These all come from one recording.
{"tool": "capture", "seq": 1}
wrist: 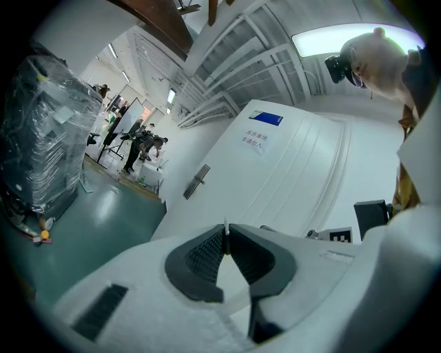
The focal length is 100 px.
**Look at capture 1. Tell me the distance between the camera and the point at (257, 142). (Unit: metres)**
0.757 metres

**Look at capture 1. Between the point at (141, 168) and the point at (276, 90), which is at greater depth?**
the point at (141, 168)

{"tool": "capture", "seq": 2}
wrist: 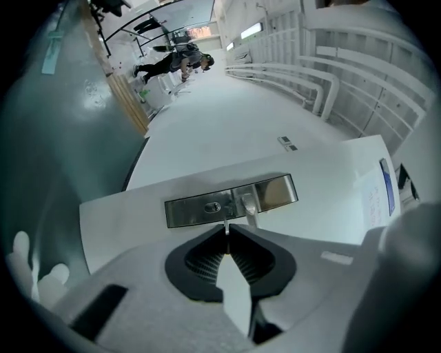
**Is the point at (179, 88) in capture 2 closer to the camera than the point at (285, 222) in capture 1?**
no

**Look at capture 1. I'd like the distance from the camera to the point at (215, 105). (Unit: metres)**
1.870 metres

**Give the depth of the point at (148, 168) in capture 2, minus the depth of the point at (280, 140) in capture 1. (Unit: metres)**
0.205 metres

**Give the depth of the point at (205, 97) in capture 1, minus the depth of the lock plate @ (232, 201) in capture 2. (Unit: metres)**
1.600 metres

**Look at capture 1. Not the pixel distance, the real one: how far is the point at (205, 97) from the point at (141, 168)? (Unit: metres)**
2.424 metres

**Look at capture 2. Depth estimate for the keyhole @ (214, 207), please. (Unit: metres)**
0.229 metres

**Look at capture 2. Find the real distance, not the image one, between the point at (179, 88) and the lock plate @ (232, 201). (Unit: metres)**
3.372 metres

